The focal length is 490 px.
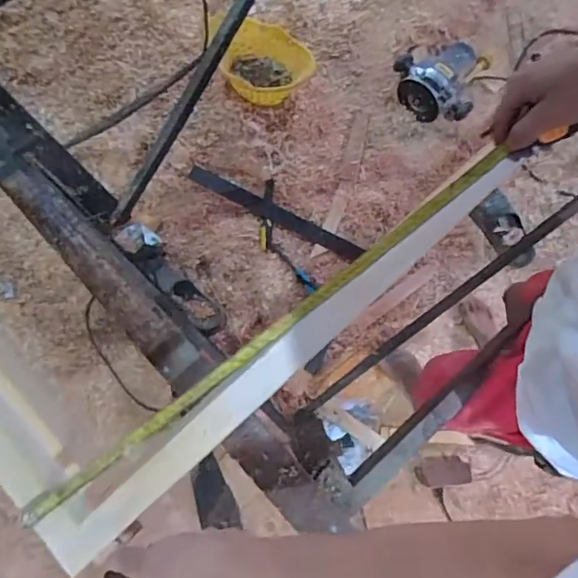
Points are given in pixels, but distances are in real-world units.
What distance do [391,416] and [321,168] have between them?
2.520 ft

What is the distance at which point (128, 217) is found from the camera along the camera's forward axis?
4.818ft

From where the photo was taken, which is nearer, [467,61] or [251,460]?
[251,460]

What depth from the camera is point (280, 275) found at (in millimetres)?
1455

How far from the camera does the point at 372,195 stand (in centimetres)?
149.3

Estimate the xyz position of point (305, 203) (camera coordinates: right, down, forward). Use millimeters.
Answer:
(56, -268, 1491)

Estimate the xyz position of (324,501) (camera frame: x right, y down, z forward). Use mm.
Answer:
(45, 255, 605)

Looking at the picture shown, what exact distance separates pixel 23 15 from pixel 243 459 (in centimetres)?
161.7

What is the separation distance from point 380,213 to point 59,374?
103.8 centimetres

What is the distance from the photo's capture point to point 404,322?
143.3 cm

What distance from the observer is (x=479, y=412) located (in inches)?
23.99

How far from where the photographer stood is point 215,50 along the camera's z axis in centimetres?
116.3

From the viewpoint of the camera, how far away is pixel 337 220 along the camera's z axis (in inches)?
58.24

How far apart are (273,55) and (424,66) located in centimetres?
48.2

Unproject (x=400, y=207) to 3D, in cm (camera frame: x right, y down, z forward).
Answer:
(35.2, -25.7, 150.0)

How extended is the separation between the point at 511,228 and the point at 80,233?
4.119ft

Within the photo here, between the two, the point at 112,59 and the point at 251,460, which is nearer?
the point at 251,460

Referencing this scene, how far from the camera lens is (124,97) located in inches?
62.01

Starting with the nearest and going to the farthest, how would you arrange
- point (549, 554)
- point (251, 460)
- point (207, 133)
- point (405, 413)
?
1. point (549, 554)
2. point (251, 460)
3. point (405, 413)
4. point (207, 133)

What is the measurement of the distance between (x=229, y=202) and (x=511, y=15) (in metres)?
1.164

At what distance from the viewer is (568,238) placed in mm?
1445

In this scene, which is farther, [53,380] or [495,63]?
[495,63]

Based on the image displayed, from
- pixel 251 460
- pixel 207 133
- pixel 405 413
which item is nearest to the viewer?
pixel 251 460
